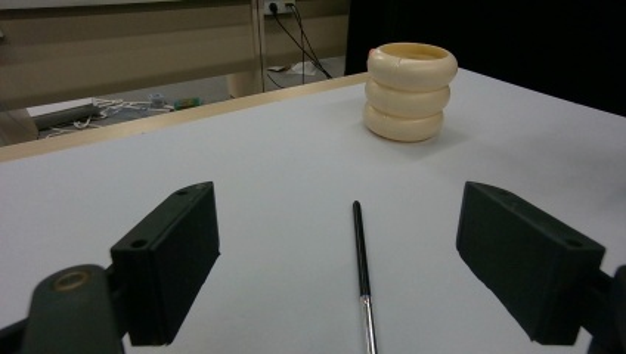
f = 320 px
Relative to the camera, the spot at pixel (208, 62) sits at a depth of 147 centimeters.
Depth-wise, of the spot at pixel (250, 15) and the spot at pixel (33, 183), the nearer is the spot at pixel (33, 183).
From the viewpoint of this photo, the spot at pixel (152, 106) is 198 centimeters away.
Behind the spot at pixel (473, 248), at a greater camera distance, sits the spot at pixel (600, 217), by 20 centimeters.
Looking through the camera, the spot at pixel (58, 30) is about 112 centimeters away.
The straight-line distance between the spot at pixel (473, 248) and the spot at pixel (208, 62) is 157 centimeters.
The vector from the spot at pixel (600, 217) to the spot at pixel (58, 30) has a length of 153 centimeters.
